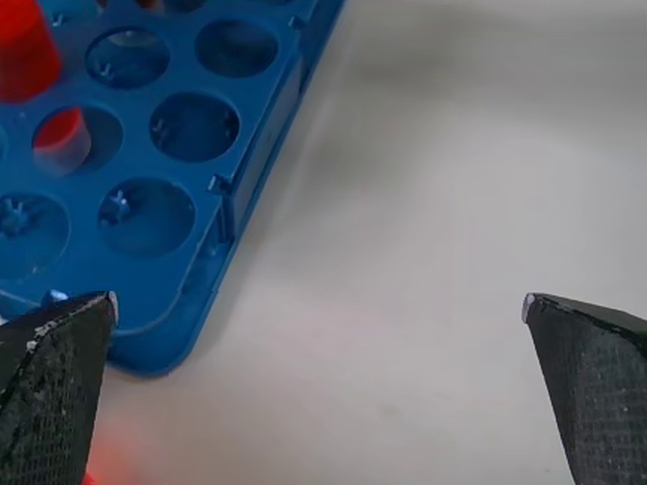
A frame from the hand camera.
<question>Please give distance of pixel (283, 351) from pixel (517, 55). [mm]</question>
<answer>Roughly 165 mm.</answer>
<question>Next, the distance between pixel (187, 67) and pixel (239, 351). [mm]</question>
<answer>Roughly 94 mm.</answer>
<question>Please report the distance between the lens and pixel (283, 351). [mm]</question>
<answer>Roughly 195 mm.</answer>
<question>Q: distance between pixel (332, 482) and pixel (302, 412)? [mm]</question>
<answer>Roughly 23 mm.</answer>
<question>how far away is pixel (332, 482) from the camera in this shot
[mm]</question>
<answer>Roughly 177 mm.</answer>
